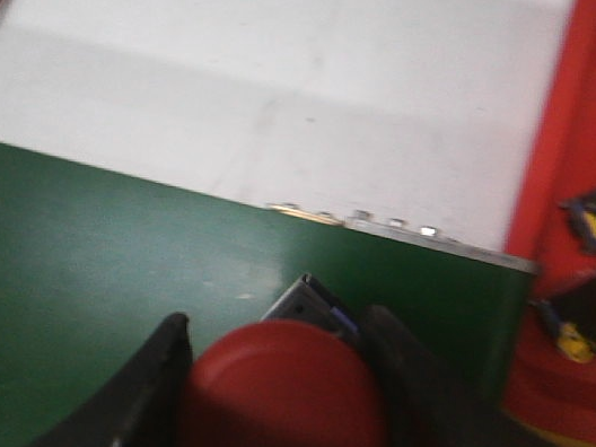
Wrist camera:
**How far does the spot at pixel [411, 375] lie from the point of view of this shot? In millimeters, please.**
I'd estimate 87 millimeters.

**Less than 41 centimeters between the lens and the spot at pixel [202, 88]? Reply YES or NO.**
YES

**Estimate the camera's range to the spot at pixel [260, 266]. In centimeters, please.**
About 22.3 centimeters.

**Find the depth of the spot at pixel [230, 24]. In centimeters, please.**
Approximately 30.9 centimeters.

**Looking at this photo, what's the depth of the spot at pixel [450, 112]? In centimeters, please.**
29.6 centimeters or so.

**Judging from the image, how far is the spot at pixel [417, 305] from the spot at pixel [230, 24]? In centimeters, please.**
I get 18.9 centimeters.

